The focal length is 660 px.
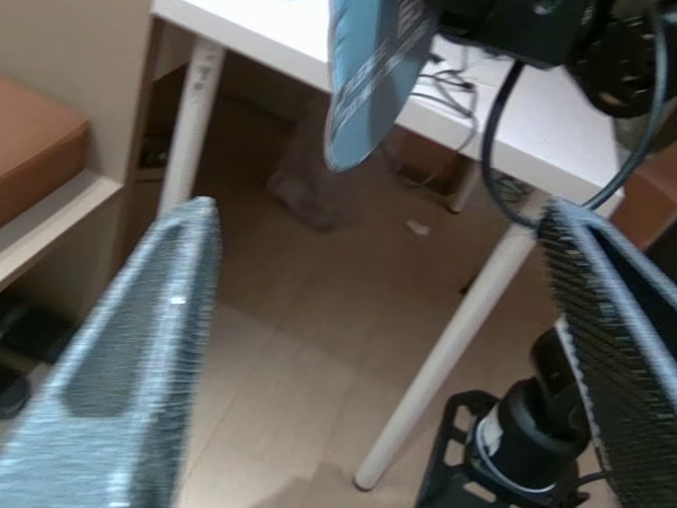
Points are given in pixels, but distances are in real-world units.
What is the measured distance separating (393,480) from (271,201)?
0.814m

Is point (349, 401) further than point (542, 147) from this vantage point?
Yes

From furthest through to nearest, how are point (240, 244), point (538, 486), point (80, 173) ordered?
point (240, 244)
point (80, 173)
point (538, 486)

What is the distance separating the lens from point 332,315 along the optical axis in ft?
5.087

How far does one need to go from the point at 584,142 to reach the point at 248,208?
104.0 cm

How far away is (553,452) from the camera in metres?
0.589

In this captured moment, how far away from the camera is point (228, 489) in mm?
1135

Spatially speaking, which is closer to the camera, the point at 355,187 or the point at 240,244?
the point at 240,244

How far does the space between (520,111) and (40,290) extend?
2.732 feet

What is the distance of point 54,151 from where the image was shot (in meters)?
0.848

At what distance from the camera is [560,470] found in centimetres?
60.6

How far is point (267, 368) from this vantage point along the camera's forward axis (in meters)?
1.358

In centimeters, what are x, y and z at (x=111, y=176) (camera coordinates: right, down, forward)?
(-33.2, -11.3, 94.6)

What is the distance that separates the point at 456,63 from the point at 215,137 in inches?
44.87

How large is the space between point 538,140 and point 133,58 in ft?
1.693

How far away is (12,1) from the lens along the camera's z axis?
83.5 cm

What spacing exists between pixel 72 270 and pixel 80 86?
0.332 meters

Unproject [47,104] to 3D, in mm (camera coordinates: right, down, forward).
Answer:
(-406, -207, 895)

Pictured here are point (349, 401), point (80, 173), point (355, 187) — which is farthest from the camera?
point (355, 187)

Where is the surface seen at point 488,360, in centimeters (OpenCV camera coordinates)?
(35.8, 25.8, 161.4)

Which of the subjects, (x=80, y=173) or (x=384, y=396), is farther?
(x=384, y=396)

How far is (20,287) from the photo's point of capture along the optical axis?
44.44 inches

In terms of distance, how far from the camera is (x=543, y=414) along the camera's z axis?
0.600m
